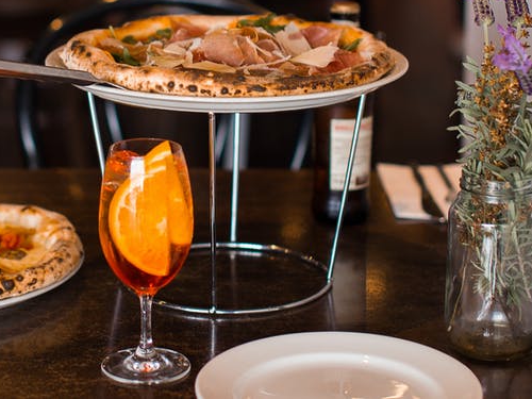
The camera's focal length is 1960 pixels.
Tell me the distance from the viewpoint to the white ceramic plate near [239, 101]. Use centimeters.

168 centimeters

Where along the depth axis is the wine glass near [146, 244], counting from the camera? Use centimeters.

163 centimeters

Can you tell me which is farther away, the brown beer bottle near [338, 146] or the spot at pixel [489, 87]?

the brown beer bottle near [338, 146]

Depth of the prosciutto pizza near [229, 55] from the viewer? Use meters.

1.79 meters

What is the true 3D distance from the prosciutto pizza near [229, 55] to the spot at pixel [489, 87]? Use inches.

10 inches

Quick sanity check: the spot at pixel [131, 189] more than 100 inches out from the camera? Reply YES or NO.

NO

